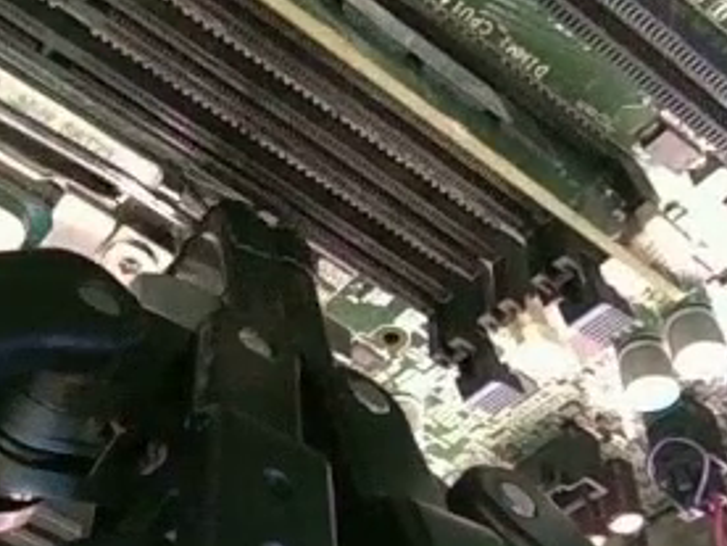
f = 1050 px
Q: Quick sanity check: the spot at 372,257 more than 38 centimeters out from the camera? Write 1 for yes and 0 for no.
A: 0
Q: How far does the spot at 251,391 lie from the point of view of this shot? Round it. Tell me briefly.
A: 11 centimeters, roughly.
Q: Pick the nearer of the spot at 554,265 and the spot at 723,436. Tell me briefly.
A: It looks like the spot at 554,265 is nearer.
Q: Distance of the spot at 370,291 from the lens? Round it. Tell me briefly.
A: 17 centimeters from the camera.
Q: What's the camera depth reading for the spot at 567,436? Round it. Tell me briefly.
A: That's 19 centimeters.
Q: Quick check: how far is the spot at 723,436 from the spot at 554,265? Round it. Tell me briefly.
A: Approximately 6 centimeters.
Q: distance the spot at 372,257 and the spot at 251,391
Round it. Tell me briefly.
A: Looks like 6 centimeters.
